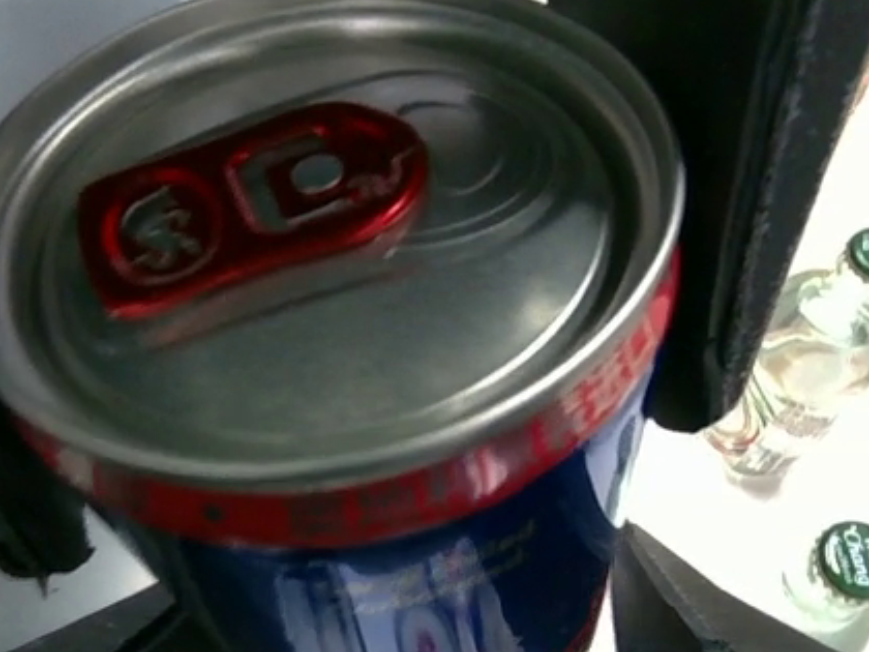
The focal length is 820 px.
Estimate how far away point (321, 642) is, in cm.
6.7
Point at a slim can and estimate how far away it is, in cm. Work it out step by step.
Position in the image: (317, 263)
Opposite edges: (151, 565), (648, 94)
Apparent size = sqrt((648 - 151)**2 + (565 - 94)**2) = 685 px
Actual size ~ 5.0 cm
Distance = focal length * actual size / apparent size = 820 * 5.0 / 685 = 6.0 cm
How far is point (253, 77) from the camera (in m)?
0.067
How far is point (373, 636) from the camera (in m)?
0.066
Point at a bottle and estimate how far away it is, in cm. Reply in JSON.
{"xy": [826, 346], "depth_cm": 34.7}
